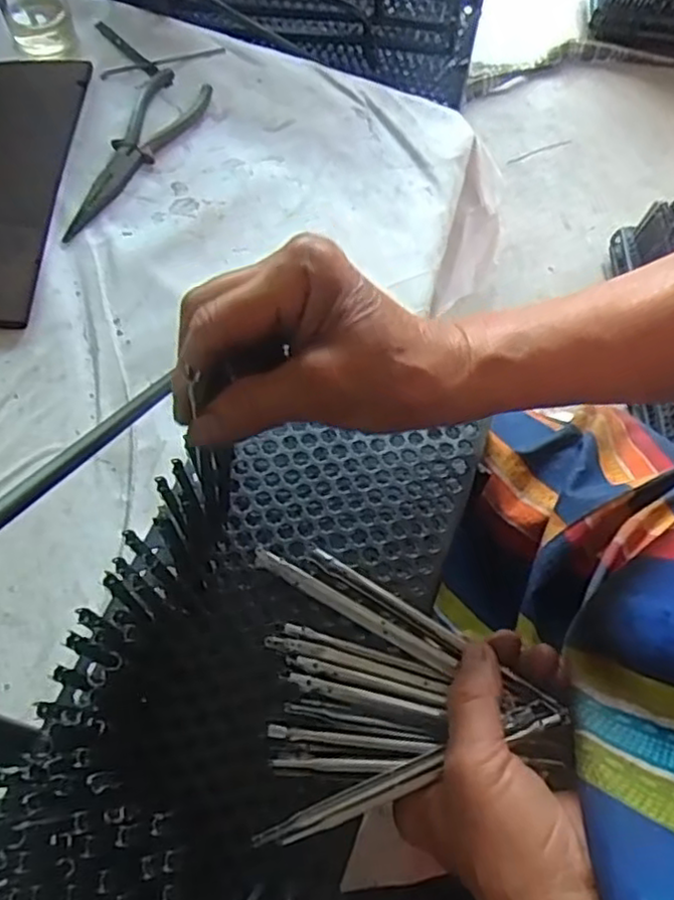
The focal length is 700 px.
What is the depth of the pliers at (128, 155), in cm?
56.0
